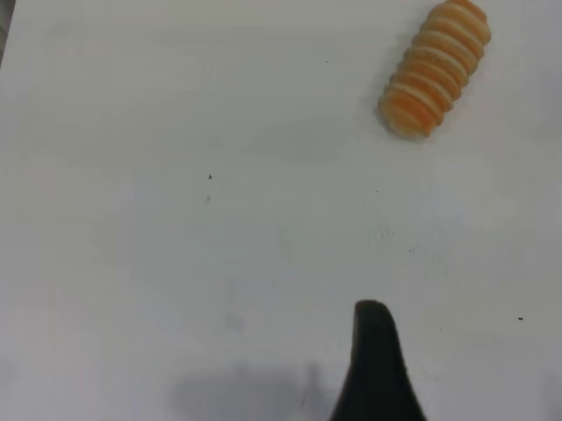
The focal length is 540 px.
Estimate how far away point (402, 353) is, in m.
0.452
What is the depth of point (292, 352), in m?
0.452
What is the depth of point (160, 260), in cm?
47.4
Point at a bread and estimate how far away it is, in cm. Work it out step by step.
Position in the image: (445, 52)
Edges: (407, 51), (464, 85)
Size in pixels = √((464 - 407)² + (85 - 51)²) = 66 px
Real size ≈ 6.1 cm
Distance = focal length × real size / size in pixels = 540 × 6.1 / 66 = 49.9 cm
